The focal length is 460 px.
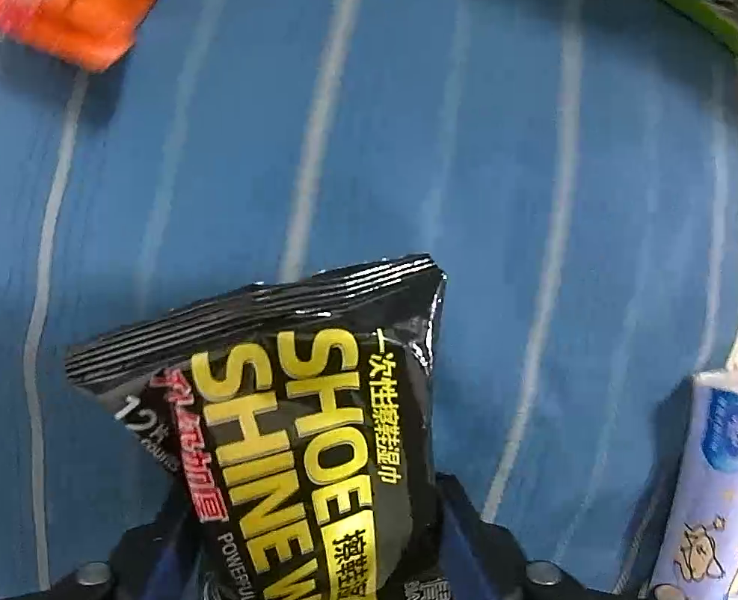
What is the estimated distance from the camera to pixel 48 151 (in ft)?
0.35

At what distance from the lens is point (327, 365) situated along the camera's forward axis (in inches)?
3.52

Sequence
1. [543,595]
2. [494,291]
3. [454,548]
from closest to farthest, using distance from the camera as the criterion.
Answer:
[543,595], [454,548], [494,291]

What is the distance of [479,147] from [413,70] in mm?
28

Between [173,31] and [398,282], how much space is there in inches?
3.82

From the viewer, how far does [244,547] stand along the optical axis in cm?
8.7

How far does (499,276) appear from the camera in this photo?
12.6cm

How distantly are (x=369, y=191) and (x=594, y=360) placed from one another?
0.283 ft

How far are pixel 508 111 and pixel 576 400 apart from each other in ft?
0.29

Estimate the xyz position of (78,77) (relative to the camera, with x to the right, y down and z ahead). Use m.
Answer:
(-0.082, -0.070, 0.106)

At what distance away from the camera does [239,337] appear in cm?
8.5

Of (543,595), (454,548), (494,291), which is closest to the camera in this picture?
(543,595)

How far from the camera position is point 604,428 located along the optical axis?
5.42 inches

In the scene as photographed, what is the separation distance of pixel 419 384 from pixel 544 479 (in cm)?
7.4

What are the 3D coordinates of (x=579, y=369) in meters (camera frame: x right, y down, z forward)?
(0.067, 0.020, 0.134)

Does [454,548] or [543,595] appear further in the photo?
[454,548]

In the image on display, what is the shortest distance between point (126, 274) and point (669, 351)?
0.18 m

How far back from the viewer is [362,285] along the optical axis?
95mm

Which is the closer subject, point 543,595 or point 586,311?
point 543,595

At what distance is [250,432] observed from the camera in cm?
8.6

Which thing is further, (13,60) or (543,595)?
(13,60)

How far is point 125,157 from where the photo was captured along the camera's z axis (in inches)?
4.36

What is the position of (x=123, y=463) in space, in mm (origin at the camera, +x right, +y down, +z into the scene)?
(-73, 48, 119)
